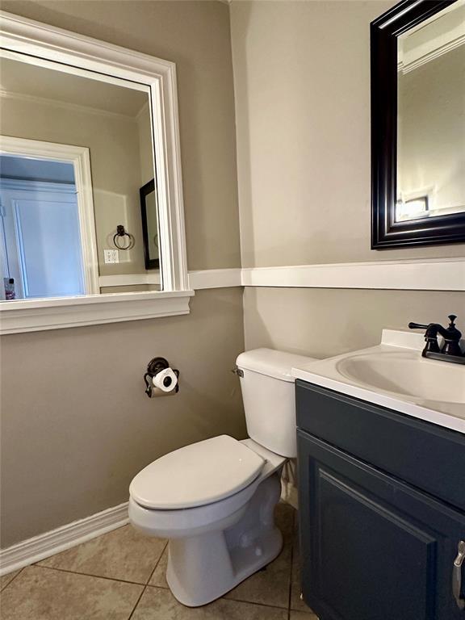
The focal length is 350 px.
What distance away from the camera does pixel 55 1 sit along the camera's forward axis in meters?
1.29

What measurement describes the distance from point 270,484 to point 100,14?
1969 mm

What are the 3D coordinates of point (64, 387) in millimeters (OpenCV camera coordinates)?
(-680, 312, 1416)

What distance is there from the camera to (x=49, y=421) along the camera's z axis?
140 centimetres

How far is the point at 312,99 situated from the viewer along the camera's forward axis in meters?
1.35

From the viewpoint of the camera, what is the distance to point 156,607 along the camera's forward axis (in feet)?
3.85

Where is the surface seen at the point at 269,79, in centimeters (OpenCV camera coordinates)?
(16, -101, 153)

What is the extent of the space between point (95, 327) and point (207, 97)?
1.19 m

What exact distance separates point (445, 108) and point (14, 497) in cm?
196

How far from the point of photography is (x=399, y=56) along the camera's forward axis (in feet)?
3.47

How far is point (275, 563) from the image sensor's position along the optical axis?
1.33 metres

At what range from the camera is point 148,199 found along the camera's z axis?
177 cm

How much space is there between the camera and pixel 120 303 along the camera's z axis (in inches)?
58.6

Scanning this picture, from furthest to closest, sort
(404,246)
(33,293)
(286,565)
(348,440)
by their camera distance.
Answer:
1. (33,293)
2. (286,565)
3. (404,246)
4. (348,440)

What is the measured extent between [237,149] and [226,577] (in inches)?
71.7

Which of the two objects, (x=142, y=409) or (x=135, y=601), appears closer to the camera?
(x=135, y=601)

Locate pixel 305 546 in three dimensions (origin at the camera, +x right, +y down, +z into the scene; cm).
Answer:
(21, 69, 102)

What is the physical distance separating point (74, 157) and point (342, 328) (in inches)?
63.7

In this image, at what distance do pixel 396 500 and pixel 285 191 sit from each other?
3.94 ft

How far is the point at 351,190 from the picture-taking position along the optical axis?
4.08 feet

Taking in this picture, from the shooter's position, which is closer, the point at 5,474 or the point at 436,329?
the point at 436,329

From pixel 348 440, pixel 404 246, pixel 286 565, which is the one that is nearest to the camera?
pixel 348 440
